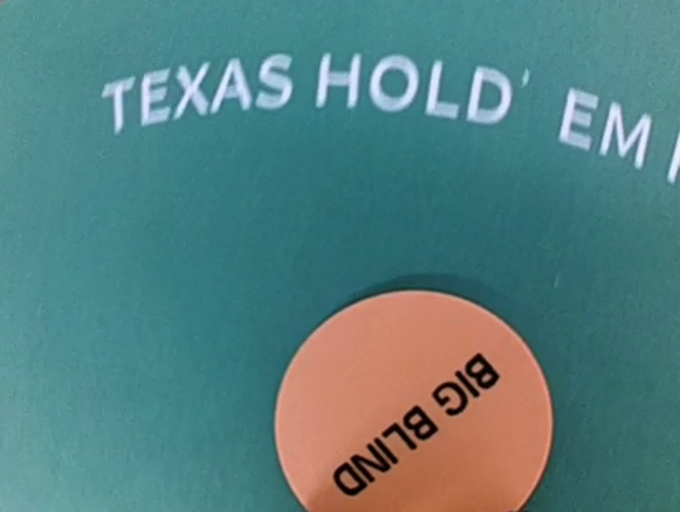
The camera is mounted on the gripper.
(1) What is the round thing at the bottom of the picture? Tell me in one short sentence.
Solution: It is an orange poker button marked BIG BLIND.
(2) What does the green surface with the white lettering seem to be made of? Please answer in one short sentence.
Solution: It seems to be made of felt or a similar cloth.
(3) 0.19 m — is the orange BIG BLIND button at (411,421) closer than that to the camera? Return a boolean.
Solution: true
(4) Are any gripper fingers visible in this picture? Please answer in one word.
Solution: No
(5) What's the spatial distance between pixel (76,9) and the orange BIG BLIND button at (411,421)? Answer in a sentence.
Solution: From pixel (76,9) to the orange BIG BLIND button at (411,421) it is 0.121 m.
